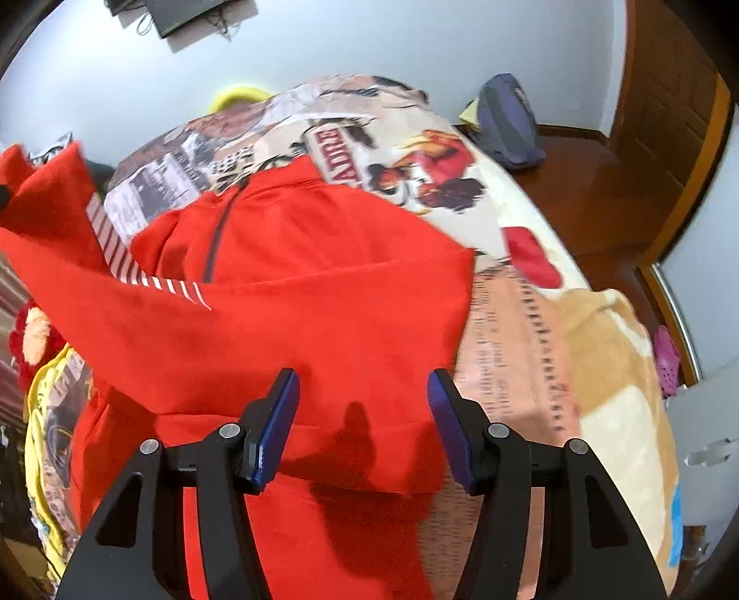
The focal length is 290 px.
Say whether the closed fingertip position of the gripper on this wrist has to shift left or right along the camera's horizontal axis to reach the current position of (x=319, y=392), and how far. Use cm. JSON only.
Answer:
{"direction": "left", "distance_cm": 2.9}

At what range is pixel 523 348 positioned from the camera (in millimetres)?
191

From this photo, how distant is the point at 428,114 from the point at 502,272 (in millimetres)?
350

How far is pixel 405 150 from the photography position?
14.15 inches

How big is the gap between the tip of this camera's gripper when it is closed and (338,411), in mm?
62

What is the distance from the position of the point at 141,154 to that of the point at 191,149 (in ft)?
0.452

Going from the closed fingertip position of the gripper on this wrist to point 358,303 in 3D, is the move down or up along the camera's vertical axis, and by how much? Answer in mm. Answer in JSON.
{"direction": "up", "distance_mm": 39}

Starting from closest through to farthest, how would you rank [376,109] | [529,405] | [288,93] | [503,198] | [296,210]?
[529,405]
[296,210]
[503,198]
[376,109]
[288,93]

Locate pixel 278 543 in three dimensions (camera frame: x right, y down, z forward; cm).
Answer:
(-5.1, 14.5, 12.4)

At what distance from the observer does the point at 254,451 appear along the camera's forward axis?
68 millimetres

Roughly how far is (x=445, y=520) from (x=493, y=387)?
0.339ft

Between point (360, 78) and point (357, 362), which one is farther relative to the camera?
point (360, 78)

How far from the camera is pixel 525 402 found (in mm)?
172

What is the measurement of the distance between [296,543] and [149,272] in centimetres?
37.9

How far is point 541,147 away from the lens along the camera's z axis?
955 millimetres

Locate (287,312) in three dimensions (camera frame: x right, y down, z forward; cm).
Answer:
(-5.8, 0.4, 21.7)

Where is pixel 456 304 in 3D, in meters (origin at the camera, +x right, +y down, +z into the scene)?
(0.074, -0.002, 0.213)

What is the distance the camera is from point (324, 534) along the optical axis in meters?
0.130

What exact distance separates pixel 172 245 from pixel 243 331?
0.686 feet

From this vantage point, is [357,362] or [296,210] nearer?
[357,362]

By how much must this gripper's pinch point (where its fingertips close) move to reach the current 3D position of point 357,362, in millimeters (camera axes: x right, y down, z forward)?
(-4, 3, 69)

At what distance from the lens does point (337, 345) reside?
0.671 feet

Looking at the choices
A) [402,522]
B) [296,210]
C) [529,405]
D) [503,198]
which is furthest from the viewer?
[503,198]

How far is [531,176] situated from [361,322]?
125.3 cm

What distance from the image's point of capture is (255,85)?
2.922 ft

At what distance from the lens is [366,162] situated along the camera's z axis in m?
0.360

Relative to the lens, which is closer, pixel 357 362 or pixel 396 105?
pixel 357 362
